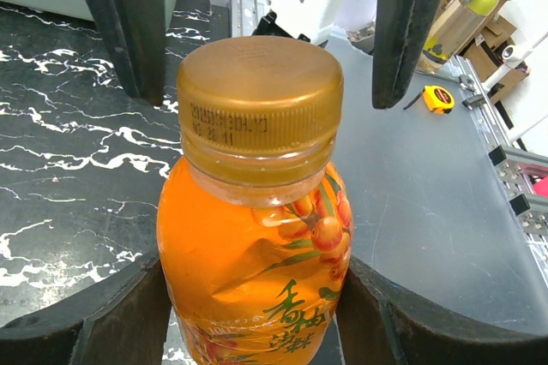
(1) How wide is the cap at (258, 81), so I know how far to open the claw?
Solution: 3.6 cm.
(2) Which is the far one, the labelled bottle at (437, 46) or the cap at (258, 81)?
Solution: The labelled bottle.
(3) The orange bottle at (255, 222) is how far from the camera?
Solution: 9.3 cm.
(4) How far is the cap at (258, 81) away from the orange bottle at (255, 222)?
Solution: 3.3 cm.
